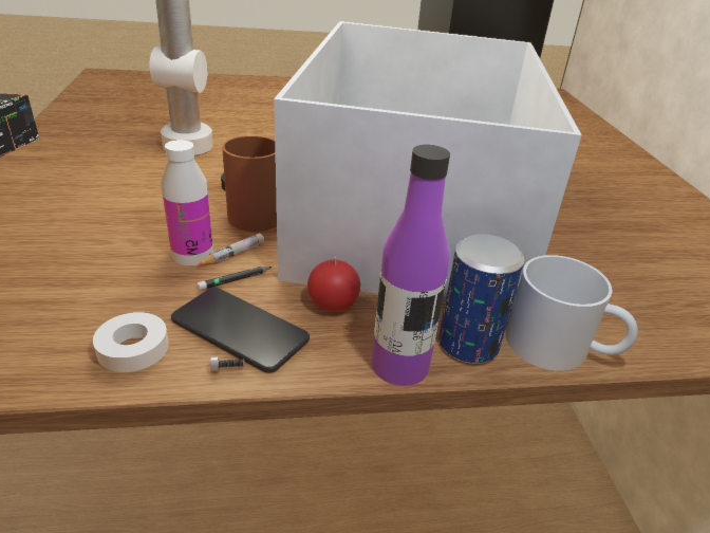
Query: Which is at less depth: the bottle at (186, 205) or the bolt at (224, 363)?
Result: The bolt
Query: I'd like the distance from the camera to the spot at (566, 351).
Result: 0.558m
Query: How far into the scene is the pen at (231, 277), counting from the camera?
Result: 0.662m
